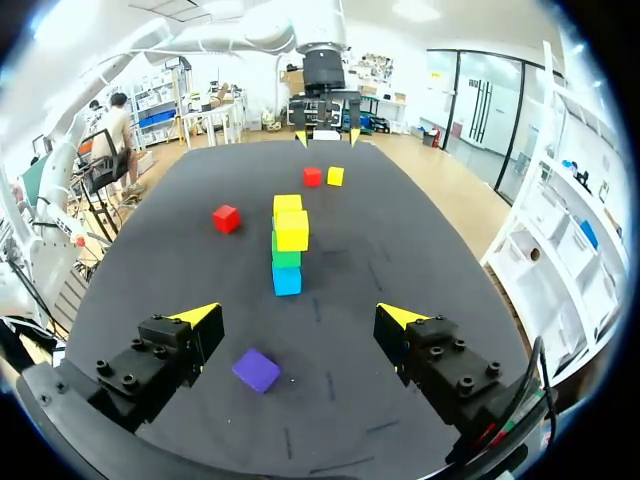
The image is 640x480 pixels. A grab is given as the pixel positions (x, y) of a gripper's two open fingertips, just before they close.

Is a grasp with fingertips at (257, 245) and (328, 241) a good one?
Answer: Yes

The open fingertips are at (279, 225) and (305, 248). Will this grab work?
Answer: No

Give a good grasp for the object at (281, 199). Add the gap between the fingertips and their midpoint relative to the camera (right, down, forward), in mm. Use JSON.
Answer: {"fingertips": [[268, 239], [316, 236]], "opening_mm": 52, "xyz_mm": [-16, 5, 230]}

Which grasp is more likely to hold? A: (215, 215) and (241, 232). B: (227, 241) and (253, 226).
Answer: A

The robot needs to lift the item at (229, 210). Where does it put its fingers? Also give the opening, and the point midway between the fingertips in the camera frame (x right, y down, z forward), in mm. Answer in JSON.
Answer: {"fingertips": [[218, 233], [243, 218]], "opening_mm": 50, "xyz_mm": [-121, -12, 323]}

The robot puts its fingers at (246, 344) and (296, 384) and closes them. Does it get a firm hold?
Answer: Yes

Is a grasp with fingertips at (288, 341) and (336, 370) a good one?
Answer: No

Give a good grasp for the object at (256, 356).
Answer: [[238, 357], [284, 391]]

